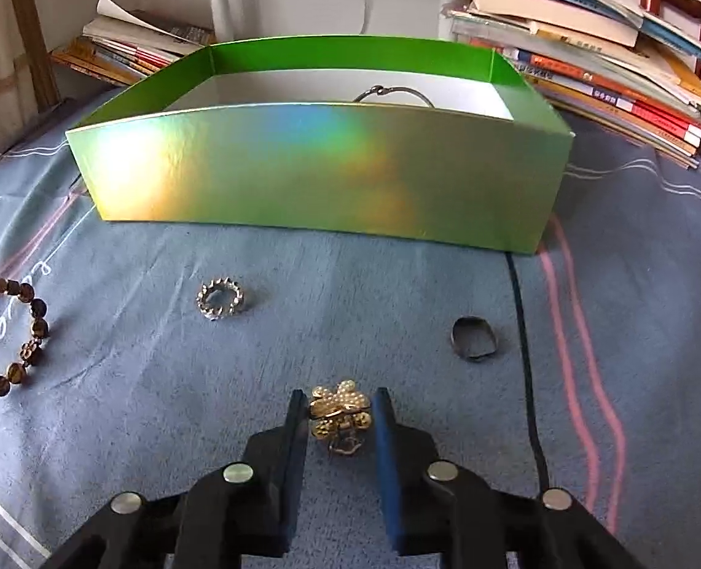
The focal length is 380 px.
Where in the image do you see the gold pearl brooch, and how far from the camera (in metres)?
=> (341, 409), 0.120 meters
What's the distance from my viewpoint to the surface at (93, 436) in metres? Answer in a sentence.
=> The surface at (93, 436) sits about 0.121 meters away.
